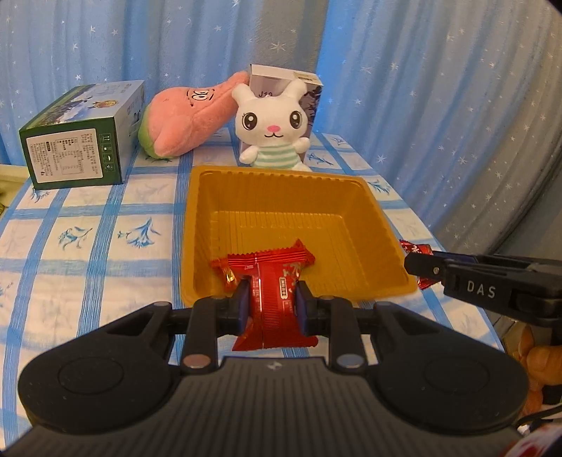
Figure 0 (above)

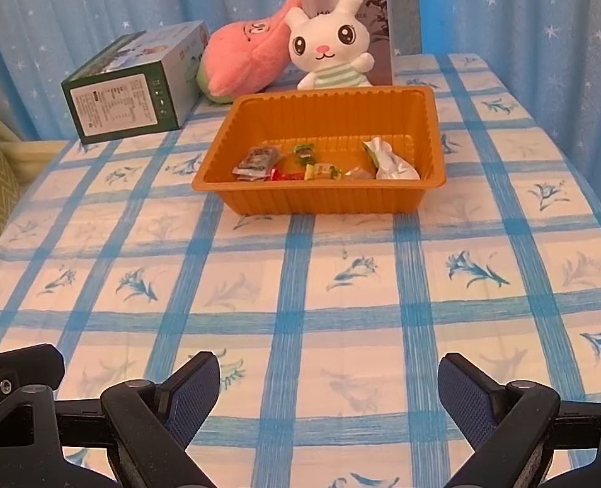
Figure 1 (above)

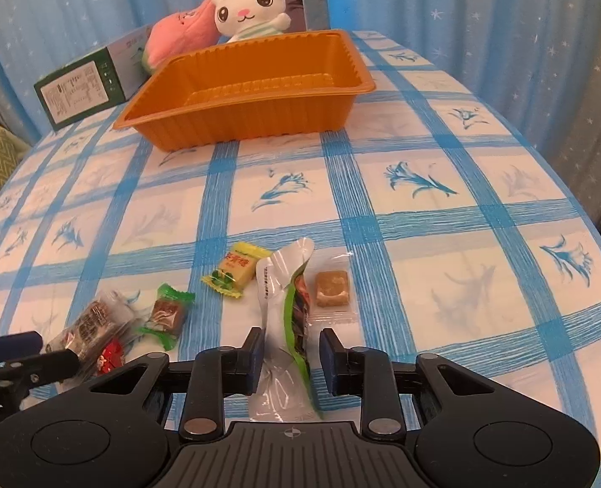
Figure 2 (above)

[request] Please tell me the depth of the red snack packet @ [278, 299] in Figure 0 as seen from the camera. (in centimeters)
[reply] It's roughly 14.0 centimetres from the lens.
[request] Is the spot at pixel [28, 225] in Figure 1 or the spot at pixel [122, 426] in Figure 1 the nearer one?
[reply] The spot at pixel [122, 426] in Figure 1 is closest.
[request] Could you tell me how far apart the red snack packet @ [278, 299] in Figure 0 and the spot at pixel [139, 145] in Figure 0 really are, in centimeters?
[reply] About 50.5 centimetres, straight-line.
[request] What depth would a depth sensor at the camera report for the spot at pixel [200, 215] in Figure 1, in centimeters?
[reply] It's about 57.1 centimetres away.
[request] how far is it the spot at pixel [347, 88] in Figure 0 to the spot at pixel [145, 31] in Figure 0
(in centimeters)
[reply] Roughly 59.0 centimetres in a straight line.
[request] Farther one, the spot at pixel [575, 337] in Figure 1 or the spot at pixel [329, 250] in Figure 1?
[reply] The spot at pixel [329, 250] in Figure 1 sits farther back.
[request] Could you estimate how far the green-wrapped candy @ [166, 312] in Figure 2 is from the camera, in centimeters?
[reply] Maybe 18.8 centimetres.
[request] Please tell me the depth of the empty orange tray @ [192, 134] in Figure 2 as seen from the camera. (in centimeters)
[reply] Its depth is about 31.3 centimetres.
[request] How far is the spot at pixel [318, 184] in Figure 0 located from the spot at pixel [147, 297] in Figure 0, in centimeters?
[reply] They're about 29.0 centimetres apart.
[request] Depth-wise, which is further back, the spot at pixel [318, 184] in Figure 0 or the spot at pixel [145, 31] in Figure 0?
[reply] The spot at pixel [145, 31] in Figure 0 is deeper.
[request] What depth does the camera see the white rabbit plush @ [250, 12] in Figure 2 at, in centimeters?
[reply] Approximately 39.8 centimetres.
